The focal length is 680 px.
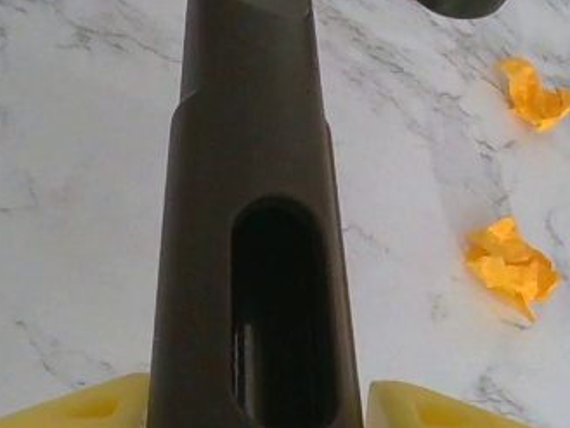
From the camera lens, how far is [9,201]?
0.729 feet

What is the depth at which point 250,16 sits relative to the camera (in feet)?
0.320

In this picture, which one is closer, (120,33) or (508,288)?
(120,33)

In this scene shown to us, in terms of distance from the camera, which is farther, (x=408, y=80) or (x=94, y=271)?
(x=408, y=80)

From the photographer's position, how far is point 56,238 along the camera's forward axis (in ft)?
0.743

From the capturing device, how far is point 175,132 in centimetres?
9.1

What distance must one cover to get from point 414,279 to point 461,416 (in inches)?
8.57

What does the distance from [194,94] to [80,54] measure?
0.592 ft

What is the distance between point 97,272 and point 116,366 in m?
0.032

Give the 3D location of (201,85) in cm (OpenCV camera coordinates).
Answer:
(-1.1, -1.7, 9.1)

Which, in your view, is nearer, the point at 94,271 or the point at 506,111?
the point at 94,271

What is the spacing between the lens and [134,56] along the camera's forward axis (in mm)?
265

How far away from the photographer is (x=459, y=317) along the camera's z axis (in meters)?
0.304

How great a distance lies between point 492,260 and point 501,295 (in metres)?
0.021

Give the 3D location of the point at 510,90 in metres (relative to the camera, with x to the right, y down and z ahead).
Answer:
(0.120, -0.066, 0.364)

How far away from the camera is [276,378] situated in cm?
8.2

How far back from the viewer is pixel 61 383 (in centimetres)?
21.2

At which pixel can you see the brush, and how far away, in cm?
[248, 137], 8.5 cm
